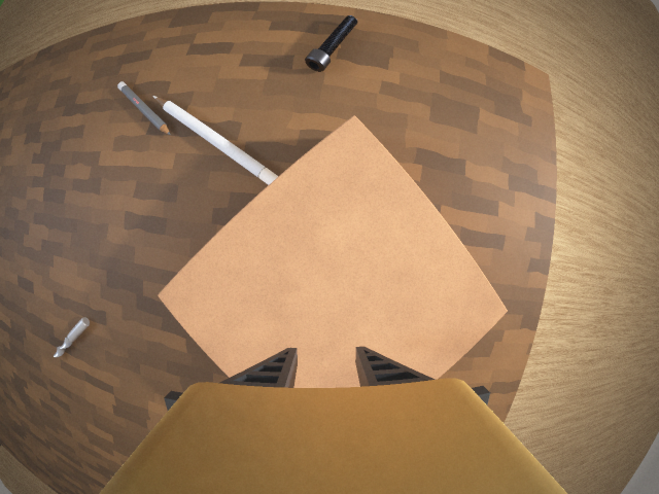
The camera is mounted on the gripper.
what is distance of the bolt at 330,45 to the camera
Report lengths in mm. Roughly 191 millimeters.
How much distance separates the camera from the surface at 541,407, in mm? Roughly 1049 millimeters.
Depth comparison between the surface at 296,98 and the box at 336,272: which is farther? The surface at 296,98.
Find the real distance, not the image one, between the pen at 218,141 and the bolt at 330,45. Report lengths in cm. Roughly 11.8 centimeters.
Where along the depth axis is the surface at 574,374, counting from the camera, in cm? Roughly 104.8 centimeters.
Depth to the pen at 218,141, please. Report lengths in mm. Roughly 196 millimeters.
